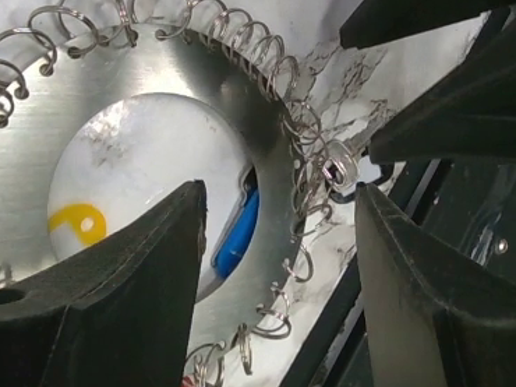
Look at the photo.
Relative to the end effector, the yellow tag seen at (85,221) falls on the left.
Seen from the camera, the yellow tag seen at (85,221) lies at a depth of 20.1 centimeters.
